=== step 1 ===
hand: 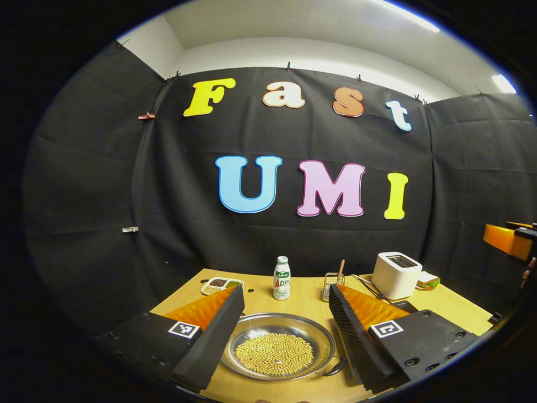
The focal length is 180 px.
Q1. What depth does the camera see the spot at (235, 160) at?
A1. 0.911 m

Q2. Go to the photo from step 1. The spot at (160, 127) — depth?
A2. 0.938 m

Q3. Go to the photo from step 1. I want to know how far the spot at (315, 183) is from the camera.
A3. 0.888 m

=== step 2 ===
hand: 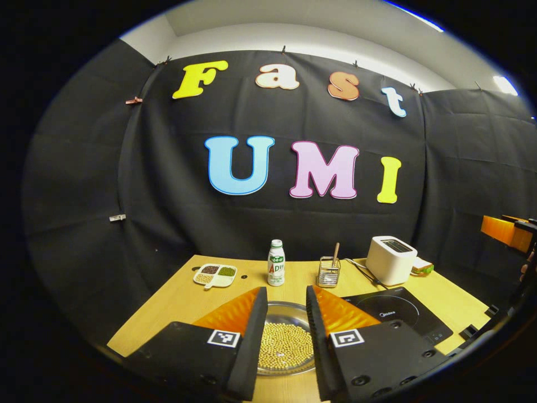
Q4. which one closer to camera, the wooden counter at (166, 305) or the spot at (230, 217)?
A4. The wooden counter at (166, 305)

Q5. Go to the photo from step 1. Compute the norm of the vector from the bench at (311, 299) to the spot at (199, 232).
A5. 0.669 m

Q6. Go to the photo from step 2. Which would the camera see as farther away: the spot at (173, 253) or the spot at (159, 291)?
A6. The spot at (173, 253)

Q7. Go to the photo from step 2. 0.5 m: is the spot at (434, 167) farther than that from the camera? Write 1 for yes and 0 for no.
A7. 1

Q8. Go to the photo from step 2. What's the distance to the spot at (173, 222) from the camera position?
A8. 0.868 m

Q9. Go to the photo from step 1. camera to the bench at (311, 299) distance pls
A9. 0.587 m

